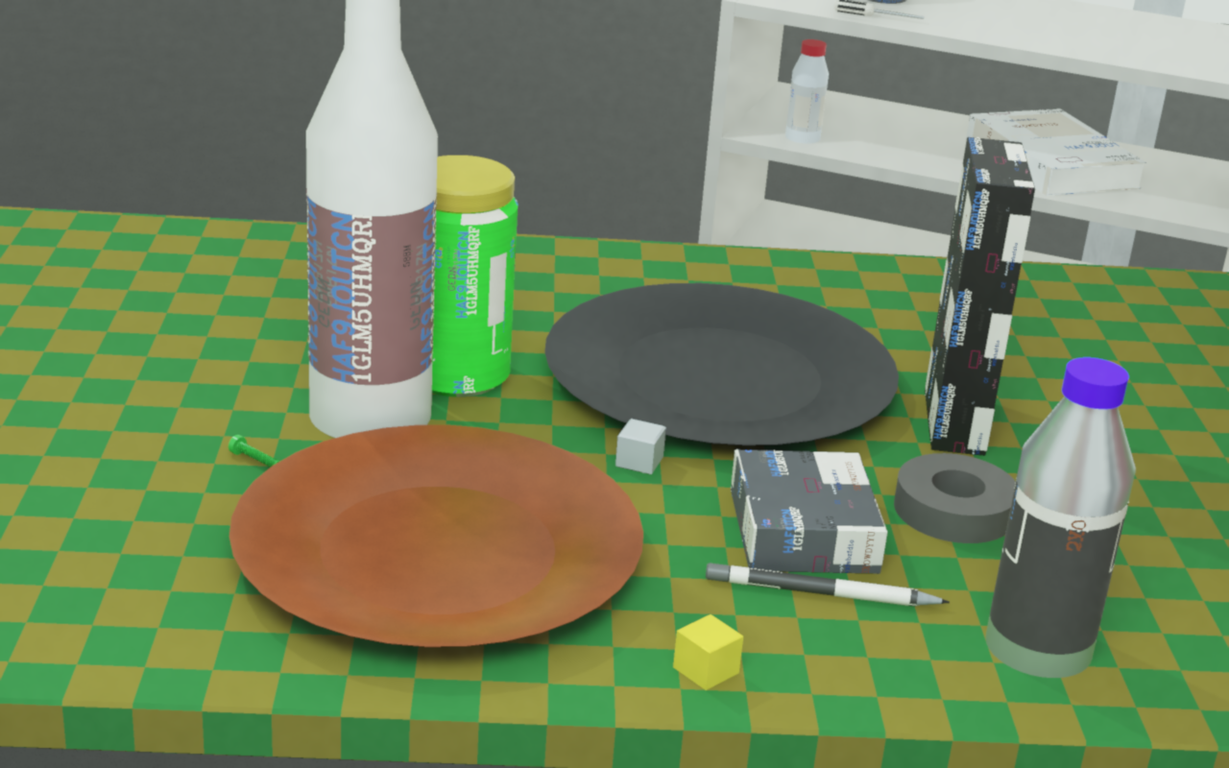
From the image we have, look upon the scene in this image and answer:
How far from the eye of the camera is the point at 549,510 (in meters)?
1.044

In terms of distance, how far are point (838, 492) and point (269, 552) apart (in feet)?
1.054

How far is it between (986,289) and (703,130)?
3.353 m

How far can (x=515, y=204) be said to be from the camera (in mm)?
1141

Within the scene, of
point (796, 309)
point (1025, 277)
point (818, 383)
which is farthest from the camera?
point (1025, 277)

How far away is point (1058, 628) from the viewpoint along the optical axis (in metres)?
0.929

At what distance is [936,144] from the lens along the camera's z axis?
7.566 feet

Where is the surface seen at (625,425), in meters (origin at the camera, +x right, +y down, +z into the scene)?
(0.007, 0.027, 1.153)

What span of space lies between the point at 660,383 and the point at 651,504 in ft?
0.483

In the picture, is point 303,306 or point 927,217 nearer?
point 303,306

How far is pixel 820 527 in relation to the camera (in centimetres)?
100.5

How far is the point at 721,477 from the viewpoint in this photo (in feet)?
3.621

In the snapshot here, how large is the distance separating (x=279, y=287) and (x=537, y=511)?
1.151 feet

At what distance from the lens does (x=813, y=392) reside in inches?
47.36

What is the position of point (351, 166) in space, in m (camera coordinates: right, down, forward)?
(-0.149, -0.123, 1.029)

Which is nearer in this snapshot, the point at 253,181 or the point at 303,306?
the point at 303,306

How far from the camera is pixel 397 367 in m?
1.094
